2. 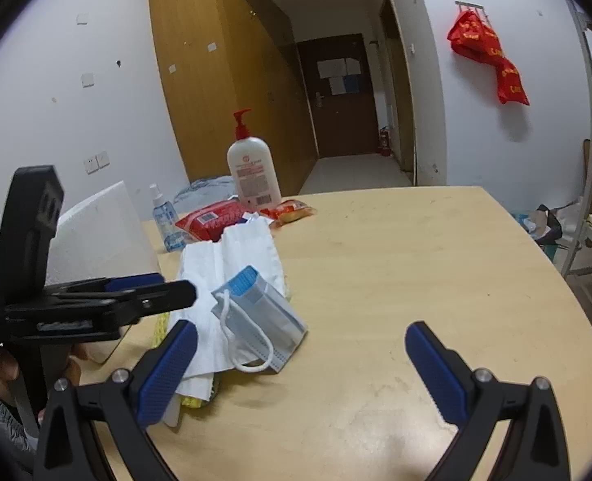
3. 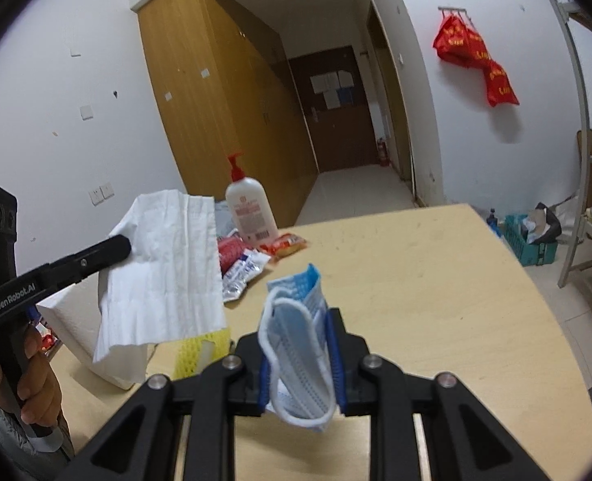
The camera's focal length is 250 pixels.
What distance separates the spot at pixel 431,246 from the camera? 1.2ft.
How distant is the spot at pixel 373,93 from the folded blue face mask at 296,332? 13.6ft.
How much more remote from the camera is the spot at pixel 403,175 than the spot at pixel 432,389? 8.9ft.
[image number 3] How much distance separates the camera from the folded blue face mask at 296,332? 0.3ft.
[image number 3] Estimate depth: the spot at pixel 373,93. 10.8ft.
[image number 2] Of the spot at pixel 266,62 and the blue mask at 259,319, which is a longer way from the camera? The spot at pixel 266,62.
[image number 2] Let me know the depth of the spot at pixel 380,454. 0.4ft.
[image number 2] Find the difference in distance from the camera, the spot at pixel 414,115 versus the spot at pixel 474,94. 2.7ft.
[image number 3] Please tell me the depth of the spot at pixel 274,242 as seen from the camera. 1.5ft.
